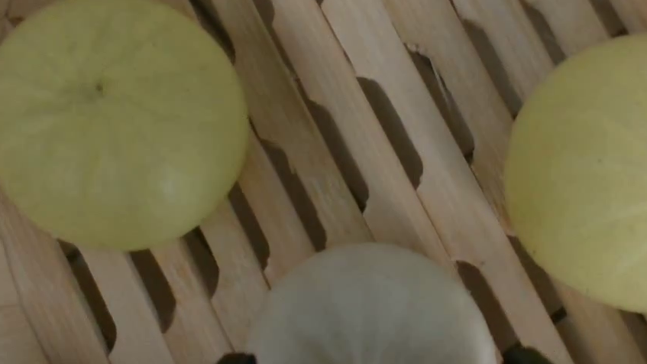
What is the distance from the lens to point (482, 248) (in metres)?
0.158

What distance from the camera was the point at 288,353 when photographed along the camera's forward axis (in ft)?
0.429

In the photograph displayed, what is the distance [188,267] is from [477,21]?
0.293 ft

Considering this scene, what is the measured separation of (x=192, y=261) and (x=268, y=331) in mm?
36

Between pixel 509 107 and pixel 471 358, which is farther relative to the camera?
pixel 509 107

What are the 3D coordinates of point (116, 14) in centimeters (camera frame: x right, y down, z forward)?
(-4.1, -3.3, 14.1)

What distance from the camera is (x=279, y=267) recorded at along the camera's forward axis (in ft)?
0.532

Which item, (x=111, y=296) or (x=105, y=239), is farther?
(x=111, y=296)

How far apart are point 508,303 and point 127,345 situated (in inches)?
3.47

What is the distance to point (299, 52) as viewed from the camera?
0.169 m

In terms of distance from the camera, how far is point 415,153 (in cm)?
16.4

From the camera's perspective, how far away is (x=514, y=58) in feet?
0.536

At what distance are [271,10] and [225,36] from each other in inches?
0.54

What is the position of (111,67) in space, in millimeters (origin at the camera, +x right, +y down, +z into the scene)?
(-41, -22, 136)

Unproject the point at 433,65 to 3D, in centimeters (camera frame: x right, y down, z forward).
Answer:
(2.6, -2.8, 16.7)

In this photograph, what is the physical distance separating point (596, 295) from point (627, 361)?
3.0 cm

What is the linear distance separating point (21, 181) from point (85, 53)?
28 mm

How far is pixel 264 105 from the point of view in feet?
0.553

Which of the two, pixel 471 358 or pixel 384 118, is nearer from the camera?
pixel 471 358

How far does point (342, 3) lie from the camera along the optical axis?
17.0 cm

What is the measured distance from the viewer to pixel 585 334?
0.495 feet
